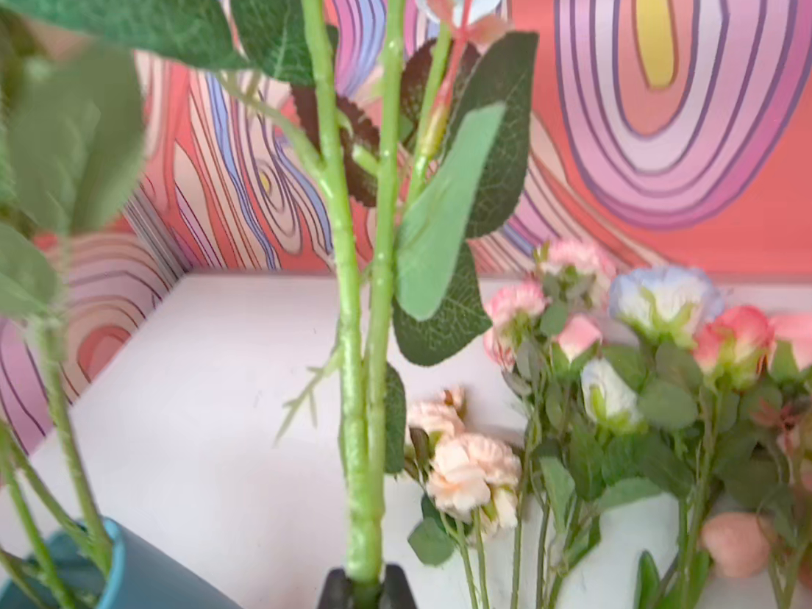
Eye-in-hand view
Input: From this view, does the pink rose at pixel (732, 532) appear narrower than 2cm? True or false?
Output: false
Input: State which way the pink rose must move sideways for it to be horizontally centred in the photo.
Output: left
